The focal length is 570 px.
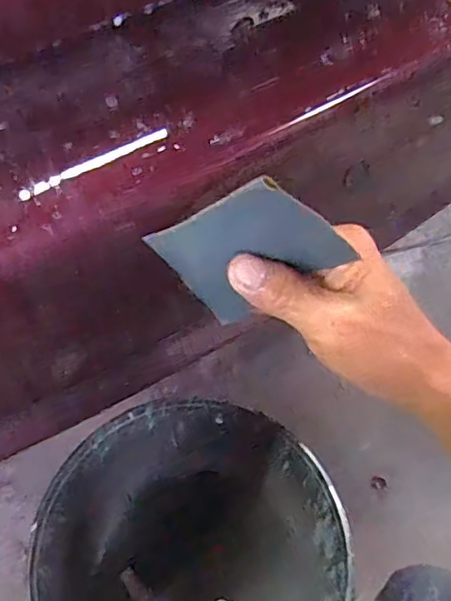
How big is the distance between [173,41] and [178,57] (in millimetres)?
15

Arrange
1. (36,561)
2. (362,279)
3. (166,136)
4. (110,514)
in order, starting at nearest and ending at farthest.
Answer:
(362,279)
(166,136)
(36,561)
(110,514)

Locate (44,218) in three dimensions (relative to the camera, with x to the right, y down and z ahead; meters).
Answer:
(-0.098, -0.045, 0.309)

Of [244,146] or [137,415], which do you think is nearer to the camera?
[244,146]

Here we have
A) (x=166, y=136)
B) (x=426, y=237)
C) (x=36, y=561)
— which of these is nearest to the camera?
(x=166, y=136)

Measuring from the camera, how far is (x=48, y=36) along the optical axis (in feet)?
1.140

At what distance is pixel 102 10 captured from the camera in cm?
35.5

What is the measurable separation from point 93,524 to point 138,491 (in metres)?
0.064

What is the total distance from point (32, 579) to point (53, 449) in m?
0.344

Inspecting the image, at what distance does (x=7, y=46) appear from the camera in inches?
13.37

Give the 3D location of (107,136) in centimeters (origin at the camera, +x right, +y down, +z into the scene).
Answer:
(-6.8, -9.5, 32.7)

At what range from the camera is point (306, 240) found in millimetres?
289

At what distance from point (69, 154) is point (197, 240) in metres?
0.088

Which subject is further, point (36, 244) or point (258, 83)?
point (258, 83)

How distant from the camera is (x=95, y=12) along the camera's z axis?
1.160 feet

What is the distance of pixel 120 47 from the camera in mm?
353

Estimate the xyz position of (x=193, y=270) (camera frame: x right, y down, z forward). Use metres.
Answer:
(-0.019, -0.018, 0.335)

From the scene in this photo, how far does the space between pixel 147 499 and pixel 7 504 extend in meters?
0.261

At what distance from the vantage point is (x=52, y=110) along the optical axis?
0.332 m

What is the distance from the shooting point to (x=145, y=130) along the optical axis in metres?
0.331

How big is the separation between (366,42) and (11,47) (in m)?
0.225

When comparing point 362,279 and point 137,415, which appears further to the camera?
point 137,415

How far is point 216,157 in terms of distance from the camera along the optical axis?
13.22 inches
